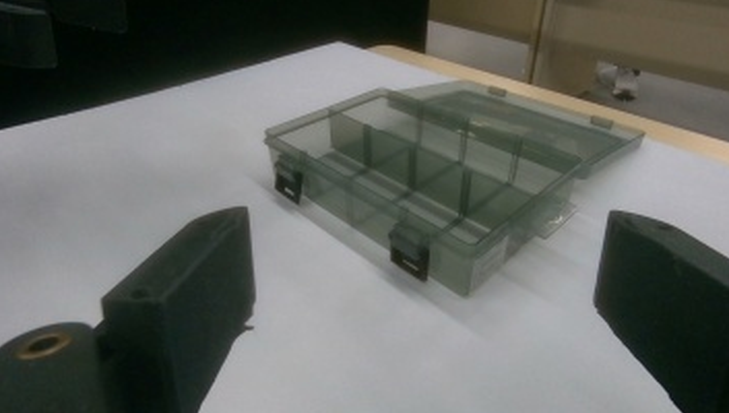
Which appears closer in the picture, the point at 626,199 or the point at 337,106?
the point at 626,199

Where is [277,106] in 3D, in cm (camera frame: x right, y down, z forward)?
(-9.3, -10.8, 48.5)

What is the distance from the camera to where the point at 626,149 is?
37.1cm

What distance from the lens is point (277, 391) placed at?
21.3 cm

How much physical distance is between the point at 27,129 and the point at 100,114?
0.064 meters

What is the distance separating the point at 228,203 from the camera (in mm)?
341

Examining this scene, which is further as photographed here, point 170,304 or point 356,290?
point 356,290

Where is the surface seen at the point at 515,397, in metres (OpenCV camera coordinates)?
(0.070, 0.088, 0.205)

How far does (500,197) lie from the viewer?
0.282 metres

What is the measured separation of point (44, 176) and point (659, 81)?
2.518 metres

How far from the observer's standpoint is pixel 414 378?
21.5 cm

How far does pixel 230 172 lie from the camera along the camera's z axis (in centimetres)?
37.8

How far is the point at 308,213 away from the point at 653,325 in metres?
0.266

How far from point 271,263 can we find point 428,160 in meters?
0.128

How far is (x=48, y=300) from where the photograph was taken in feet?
0.877

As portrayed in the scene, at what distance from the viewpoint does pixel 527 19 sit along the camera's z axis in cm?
165.1

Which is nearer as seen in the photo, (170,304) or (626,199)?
(170,304)

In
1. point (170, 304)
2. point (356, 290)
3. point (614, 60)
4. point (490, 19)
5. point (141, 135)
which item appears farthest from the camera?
point (490, 19)

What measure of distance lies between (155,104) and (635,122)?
52.1cm

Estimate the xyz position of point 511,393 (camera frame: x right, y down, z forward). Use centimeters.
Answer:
(6.9, 8.7, 20.7)

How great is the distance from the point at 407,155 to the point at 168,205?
183 mm

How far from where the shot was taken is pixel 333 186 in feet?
0.991

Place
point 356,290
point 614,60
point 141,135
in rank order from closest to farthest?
point 356,290 → point 141,135 → point 614,60
